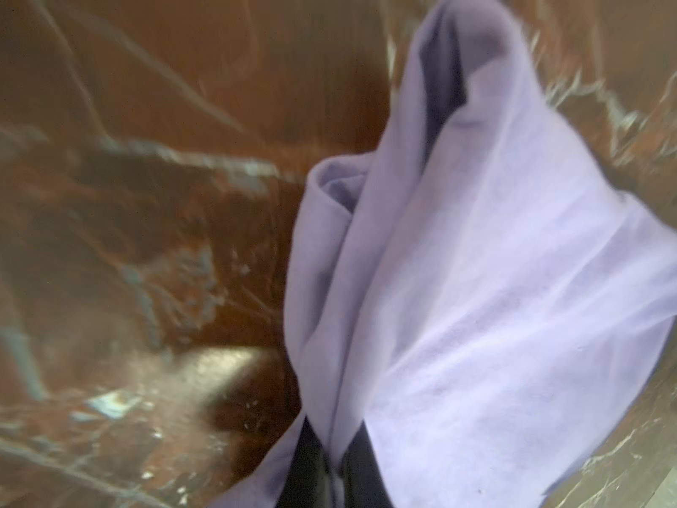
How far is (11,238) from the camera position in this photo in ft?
0.219

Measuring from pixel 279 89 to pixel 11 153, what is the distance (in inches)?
2.45

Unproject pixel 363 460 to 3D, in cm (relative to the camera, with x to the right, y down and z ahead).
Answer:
(0.6, 4.5, 6.7)

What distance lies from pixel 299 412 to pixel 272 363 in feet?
0.089

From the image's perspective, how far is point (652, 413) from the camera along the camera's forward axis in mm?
304

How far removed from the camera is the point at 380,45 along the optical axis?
8.4 centimetres

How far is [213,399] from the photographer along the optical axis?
0.332ft

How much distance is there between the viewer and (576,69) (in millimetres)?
114

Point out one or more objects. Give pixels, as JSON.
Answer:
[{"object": "lavender cloth", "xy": [481, 286]}]

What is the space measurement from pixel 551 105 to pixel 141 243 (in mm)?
153

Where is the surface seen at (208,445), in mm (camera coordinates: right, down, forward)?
(-49, 67, 107)

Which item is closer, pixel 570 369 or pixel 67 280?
pixel 67 280

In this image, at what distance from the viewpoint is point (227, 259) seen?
0.087 metres

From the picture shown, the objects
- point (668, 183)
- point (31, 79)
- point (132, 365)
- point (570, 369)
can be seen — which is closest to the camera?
point (31, 79)

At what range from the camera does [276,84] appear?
77 mm

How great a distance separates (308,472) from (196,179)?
73mm

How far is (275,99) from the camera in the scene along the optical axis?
0.078 m

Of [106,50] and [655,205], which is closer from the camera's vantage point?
[106,50]
